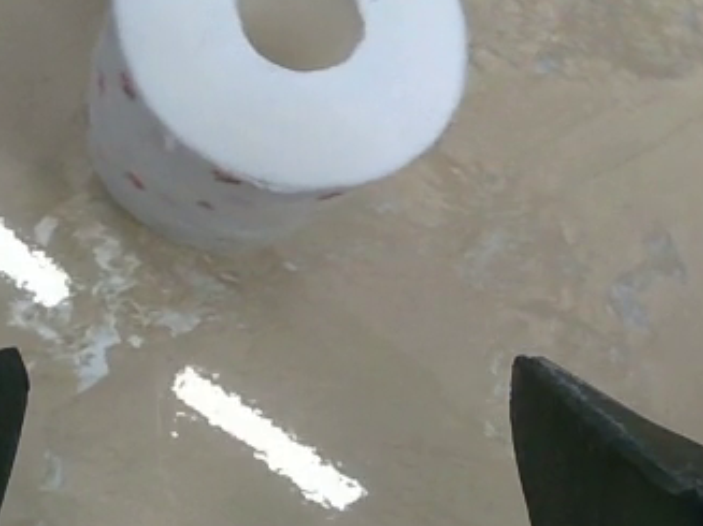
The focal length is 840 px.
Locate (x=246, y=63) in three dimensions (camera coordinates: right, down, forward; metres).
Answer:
(-0.030, -0.057, 0.237)

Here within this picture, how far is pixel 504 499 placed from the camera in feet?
1.226

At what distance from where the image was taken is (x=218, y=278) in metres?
0.341

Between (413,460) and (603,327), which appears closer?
(413,460)

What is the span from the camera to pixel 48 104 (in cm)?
32.7

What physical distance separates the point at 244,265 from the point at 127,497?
0.332 ft

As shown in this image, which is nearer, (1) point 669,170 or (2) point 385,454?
(2) point 385,454

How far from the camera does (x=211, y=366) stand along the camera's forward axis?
33.5 cm

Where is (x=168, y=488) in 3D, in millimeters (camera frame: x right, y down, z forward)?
(-71, 87, 322)

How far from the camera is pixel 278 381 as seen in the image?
0.344m

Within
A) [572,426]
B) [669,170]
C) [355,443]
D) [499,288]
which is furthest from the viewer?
[669,170]

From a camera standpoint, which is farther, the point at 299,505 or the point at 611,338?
the point at 611,338

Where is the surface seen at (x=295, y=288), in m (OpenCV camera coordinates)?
(-0.024, 0.011, 0.353)

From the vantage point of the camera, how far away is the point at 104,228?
32.8cm

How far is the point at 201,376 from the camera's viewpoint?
333 mm

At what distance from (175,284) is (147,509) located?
0.087 m

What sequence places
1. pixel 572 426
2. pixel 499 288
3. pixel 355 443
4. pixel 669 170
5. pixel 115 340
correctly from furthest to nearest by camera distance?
pixel 669 170
pixel 499 288
pixel 355 443
pixel 115 340
pixel 572 426

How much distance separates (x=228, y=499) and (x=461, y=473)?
4.04 inches

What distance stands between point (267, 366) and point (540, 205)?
0.155 meters

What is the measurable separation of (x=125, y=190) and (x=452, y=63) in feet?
0.430

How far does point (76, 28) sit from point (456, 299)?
0.658ft

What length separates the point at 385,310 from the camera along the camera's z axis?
0.367 meters

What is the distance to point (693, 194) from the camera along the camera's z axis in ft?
1.442
